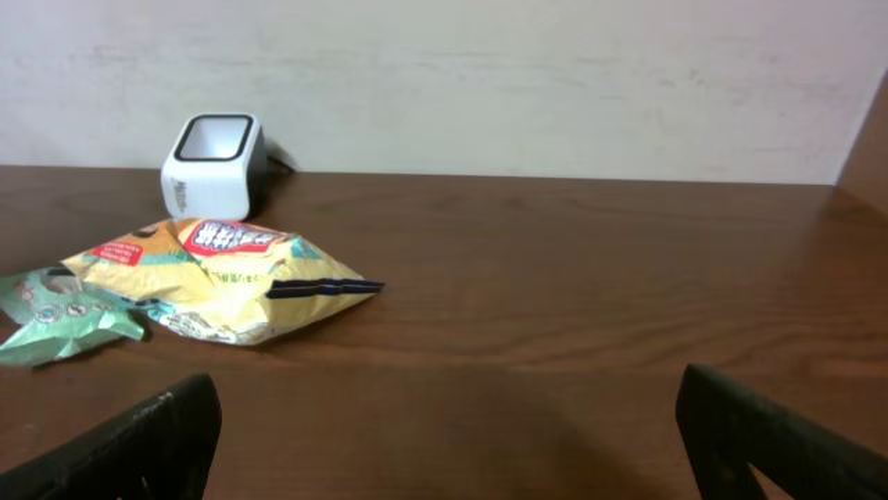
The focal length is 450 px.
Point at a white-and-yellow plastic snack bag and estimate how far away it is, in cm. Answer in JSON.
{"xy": [232, 282], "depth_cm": 32.6}
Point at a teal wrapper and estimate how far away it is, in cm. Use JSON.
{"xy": [70, 320], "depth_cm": 31.2}
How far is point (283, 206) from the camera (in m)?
0.533
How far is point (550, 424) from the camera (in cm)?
28.3
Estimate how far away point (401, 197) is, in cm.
55.6
